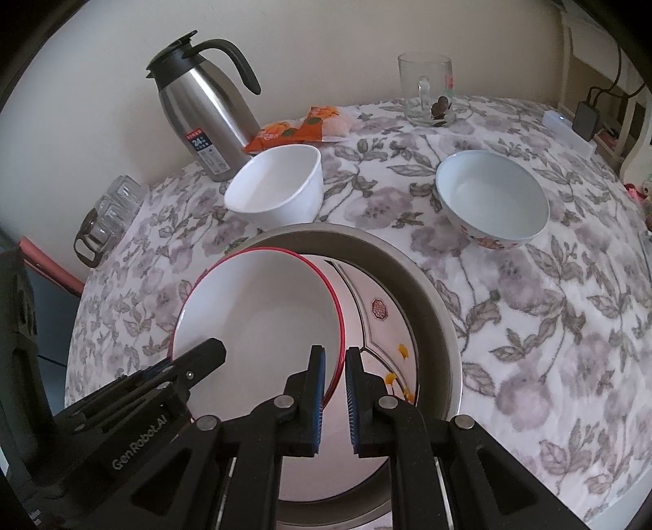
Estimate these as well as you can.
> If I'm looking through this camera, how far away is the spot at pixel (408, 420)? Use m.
It's roughly 0.069 m from the lens.
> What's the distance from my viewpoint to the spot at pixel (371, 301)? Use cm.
Roughly 17.1 cm from the viewpoint.
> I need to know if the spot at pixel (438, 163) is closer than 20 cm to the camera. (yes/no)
no
